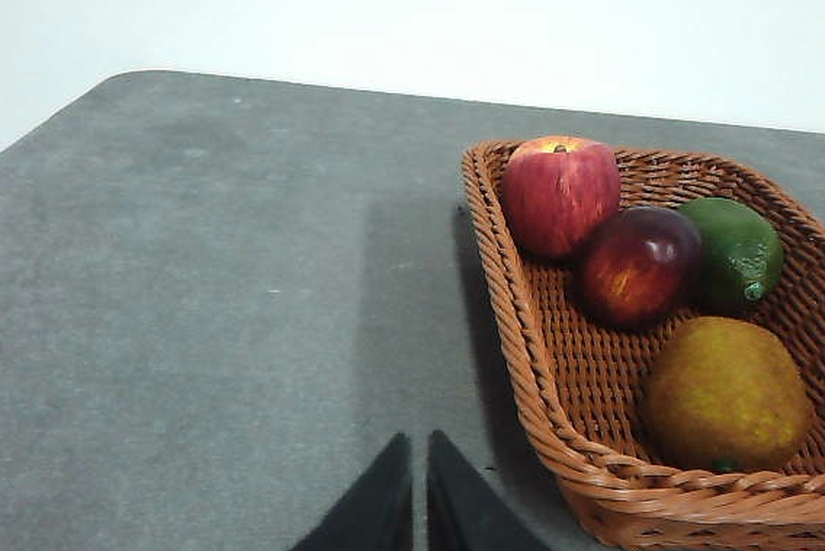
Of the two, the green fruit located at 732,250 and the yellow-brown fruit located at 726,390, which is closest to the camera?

the yellow-brown fruit

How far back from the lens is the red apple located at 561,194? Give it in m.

0.365 m

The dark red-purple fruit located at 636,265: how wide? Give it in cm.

5.7 cm

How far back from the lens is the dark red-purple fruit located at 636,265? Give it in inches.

12.8 in

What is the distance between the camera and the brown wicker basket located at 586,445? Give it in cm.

20.4 cm

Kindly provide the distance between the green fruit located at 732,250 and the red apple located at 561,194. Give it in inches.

3.7 in

